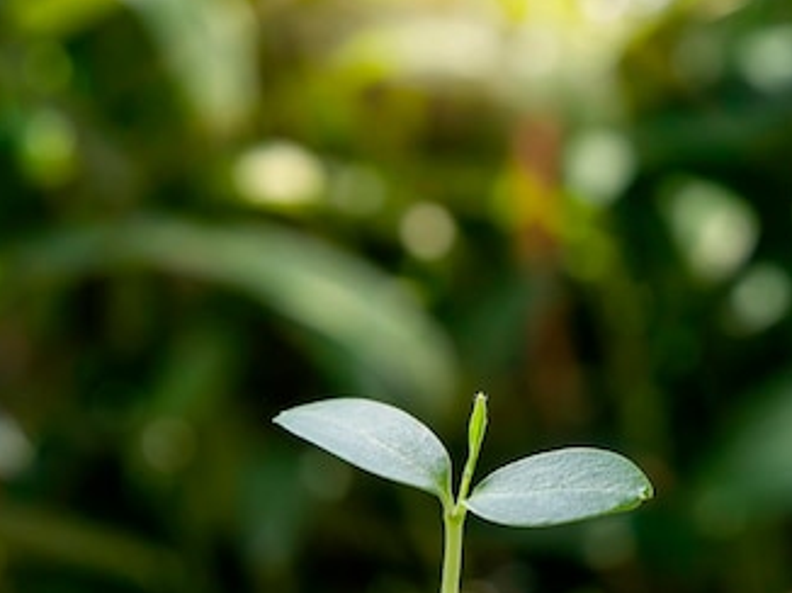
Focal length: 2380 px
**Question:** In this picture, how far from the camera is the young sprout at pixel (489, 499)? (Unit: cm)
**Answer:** 33.8cm

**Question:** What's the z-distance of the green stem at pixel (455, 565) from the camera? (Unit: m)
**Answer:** 0.340m

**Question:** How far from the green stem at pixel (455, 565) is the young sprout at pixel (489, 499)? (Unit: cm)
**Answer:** 1.1cm

